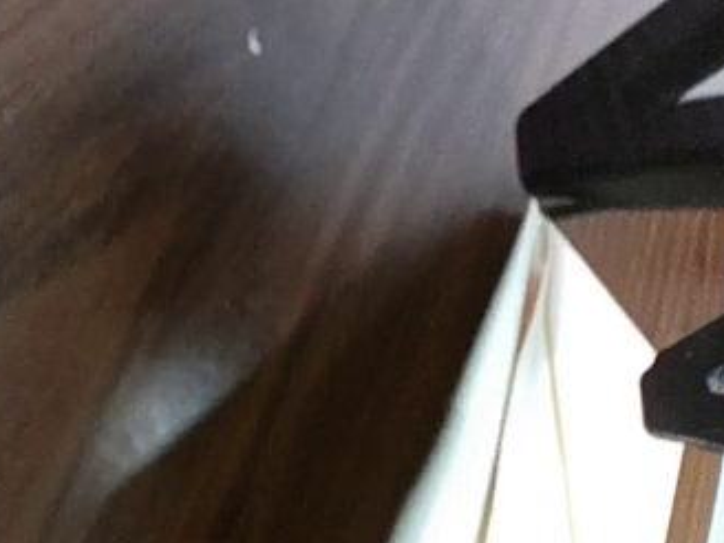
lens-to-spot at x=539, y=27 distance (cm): 16
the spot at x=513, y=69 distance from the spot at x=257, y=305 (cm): 9
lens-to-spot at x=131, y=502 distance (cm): 7
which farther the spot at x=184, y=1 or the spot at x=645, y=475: spot at x=645, y=475
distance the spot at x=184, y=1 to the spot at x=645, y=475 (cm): 18
